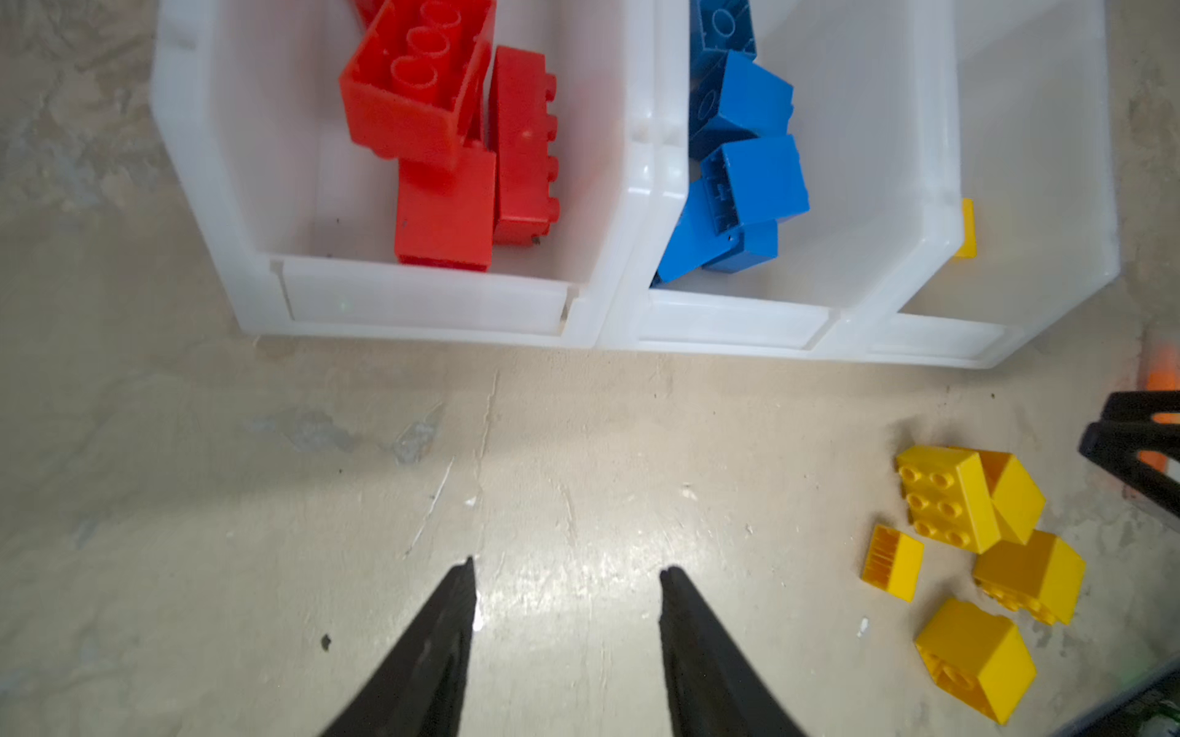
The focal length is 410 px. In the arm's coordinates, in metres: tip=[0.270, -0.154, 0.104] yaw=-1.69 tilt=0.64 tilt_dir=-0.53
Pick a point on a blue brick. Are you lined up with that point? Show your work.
Blue brick: pixel (739, 103)
Going straight down, the gripper lands at: (505, 504)
Error right in the picture: about 0.099 m
Error up in the picture: about 0.168 m
Picture right, in the arm's axes = (cos(yaw), sin(yaw)) = (cos(-1.69), sin(-1.69)) = (-0.119, -0.993)
Picture up, in the arm's axes = (-sin(yaw), cos(yaw)) = (0.993, -0.119)
Move = error right * picture right + error up * picture up = 0.099 * (-0.119, -0.993) + 0.168 * (0.993, -0.119) = (0.155, -0.118) m
Goal = tip + move = (0.270, -0.154) + (0.155, -0.118) = (0.425, -0.272) m
Length of the move = sqrt(0.155^2 + (-0.118)^2) = 0.195 m
Lined up (within 0.02 m)? 0.195 >= 0.02, so no
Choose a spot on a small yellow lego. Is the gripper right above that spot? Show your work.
Small yellow lego: pixel (973, 651)
Going straight down, the gripper lands at: (505, 504)
Error right in the picture: about 0.255 m
Error up in the picture: about -0.086 m
Picture right, in the arm's axes = (cos(yaw), sin(yaw)) = (cos(-1.69), sin(-1.69)) = (-0.119, -0.993)
Picture up, in the arm's axes = (-sin(yaw), cos(yaw)) = (0.993, -0.119)
Move = error right * picture right + error up * picture up = 0.255 * (-0.119, -0.993) + (-0.086) * (0.993, -0.119) = (-0.116, -0.243) m
Goal = tip + move = (0.270, -0.154) + (-0.116, -0.243) = (0.154, -0.397) m
Length of the move = sqrt((-0.116)^2 + (-0.243)^2) = 0.269 m
Lined up (within 0.02 m)? 0.269 >= 0.02, so no
